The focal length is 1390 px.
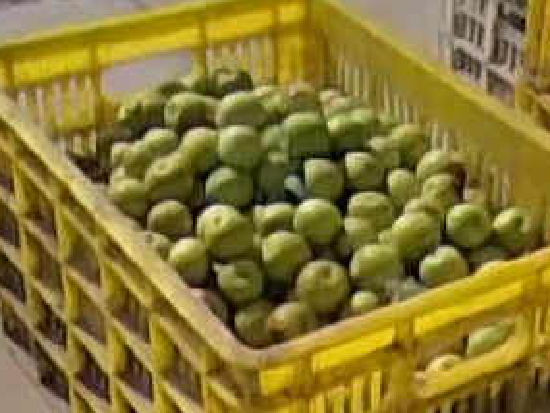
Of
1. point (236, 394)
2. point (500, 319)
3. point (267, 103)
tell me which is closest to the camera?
point (236, 394)

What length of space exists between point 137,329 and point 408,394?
20.9 centimetres

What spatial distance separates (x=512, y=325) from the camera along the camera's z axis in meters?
1.009

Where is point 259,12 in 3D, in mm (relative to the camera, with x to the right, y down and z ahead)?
(-14, -191, 1391)

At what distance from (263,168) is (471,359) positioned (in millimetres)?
277

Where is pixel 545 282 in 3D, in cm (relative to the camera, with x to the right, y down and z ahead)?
(19.5, 5.5, 99.2)

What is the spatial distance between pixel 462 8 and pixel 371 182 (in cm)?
41.1

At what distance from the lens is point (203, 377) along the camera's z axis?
0.929 m

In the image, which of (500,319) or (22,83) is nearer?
(500,319)

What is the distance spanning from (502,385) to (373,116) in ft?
1.150

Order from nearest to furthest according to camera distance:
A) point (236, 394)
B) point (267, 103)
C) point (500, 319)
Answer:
point (236, 394), point (500, 319), point (267, 103)

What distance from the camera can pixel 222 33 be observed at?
55.06 inches

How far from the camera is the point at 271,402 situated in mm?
902

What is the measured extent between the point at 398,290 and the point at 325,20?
17.76 inches

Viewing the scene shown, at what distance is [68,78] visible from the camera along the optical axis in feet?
4.270

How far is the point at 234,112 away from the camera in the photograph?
124.6 centimetres

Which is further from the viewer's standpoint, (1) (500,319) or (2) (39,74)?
(2) (39,74)

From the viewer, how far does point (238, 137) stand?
1.188 m

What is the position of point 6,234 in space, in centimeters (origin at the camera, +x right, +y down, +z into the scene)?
(-23.5, 2.5, 126.2)

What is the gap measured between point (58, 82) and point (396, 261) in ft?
1.286

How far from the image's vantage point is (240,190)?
1.173m

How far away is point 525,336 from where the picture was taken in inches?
39.87
